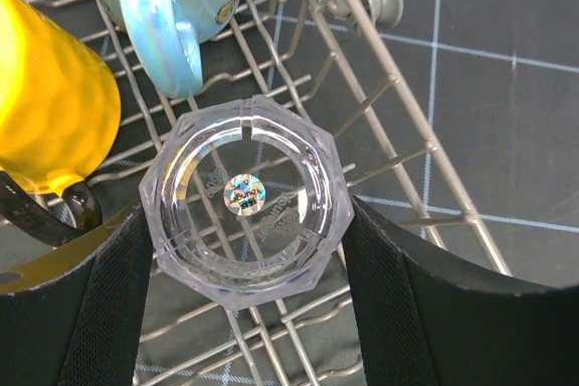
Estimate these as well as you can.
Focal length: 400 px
Prompt: Assess: does a 7.1 cm forward motion of the gripper leave the fingertips short of the yellow mug at (x=28, y=103)? True or false?
Response: false

Prompt: in the photo, which way should the gripper shift sideways to get out of the way of the yellow mug at (x=28, y=103)?
Response: right

